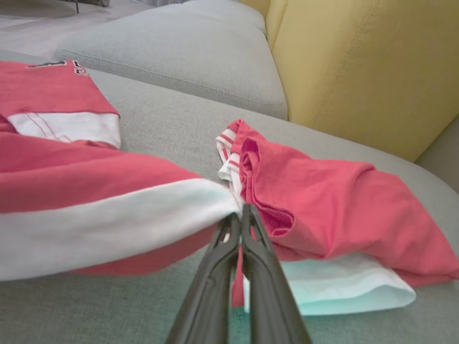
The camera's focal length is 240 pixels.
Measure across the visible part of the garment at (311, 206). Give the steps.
Actual size: about 21.2 cm
Edge pixels: (220, 176), (455, 255)
Size in the image = sqrt((455 - 220)^2 + (255 - 176)^2) = 248 px
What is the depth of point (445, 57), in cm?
40.0
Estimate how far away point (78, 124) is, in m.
0.17
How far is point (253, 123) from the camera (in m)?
0.33
